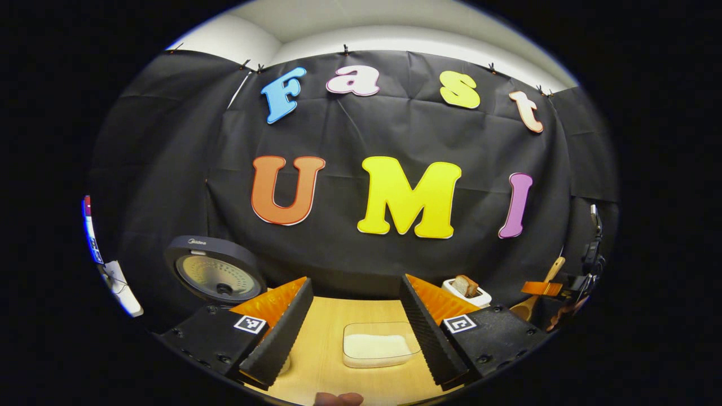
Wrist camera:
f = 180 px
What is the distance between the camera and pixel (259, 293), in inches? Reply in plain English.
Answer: 11.7 inches or so.
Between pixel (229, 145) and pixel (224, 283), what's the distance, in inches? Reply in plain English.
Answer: Straight line: 27.1 inches.
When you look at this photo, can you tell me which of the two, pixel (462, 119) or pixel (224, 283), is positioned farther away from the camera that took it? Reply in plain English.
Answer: Pixel (462, 119) is further away.
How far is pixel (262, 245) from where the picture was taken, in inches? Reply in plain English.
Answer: Close to 23.6 inches.
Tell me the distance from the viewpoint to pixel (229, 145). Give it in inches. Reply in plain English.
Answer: Looks like 24.3 inches.
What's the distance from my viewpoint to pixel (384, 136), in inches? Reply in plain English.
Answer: Its depth is about 21.7 inches.
